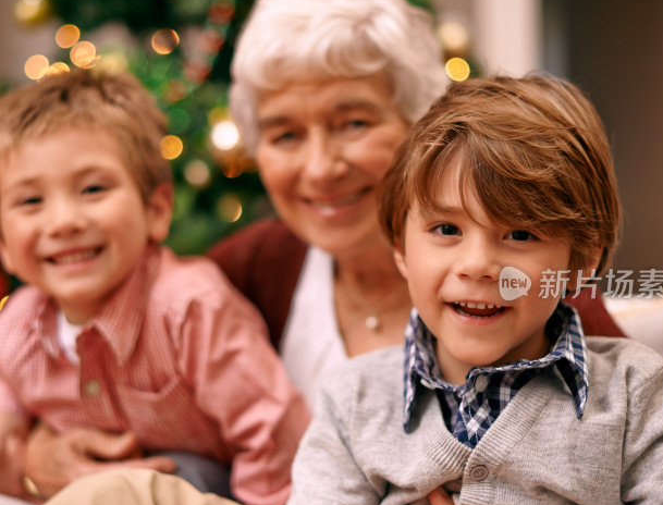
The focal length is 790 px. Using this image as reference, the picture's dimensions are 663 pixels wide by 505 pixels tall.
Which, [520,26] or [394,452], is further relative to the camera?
[520,26]

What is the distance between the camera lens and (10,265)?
142cm

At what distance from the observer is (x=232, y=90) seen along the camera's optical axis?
160 cm

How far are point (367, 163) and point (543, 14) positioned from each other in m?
2.06

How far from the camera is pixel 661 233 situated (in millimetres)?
2809

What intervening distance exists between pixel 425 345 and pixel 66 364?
2.32 feet

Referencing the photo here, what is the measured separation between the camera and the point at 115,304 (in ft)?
4.51

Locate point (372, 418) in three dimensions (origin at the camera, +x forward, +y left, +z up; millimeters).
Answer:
(1066, -56, -224)

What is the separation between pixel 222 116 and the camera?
7.43 feet

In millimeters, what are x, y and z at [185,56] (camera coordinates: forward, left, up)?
(2563, 470, 631)

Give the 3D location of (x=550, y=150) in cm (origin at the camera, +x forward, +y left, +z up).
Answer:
(95, -26, 12)

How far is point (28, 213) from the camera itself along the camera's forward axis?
134cm

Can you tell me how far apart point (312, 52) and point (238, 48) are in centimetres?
21

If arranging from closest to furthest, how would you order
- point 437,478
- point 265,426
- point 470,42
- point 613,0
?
point 437,478, point 265,426, point 470,42, point 613,0

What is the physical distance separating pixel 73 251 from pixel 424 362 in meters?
0.65

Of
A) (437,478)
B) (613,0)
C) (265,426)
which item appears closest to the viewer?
(437,478)

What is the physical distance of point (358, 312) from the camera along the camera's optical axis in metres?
1.57

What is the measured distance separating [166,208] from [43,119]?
269mm

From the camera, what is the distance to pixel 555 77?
110 centimetres

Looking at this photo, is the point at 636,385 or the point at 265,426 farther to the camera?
the point at 265,426

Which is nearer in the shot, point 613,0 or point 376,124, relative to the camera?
point 376,124

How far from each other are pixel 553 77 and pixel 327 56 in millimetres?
446

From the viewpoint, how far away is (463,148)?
0.97m
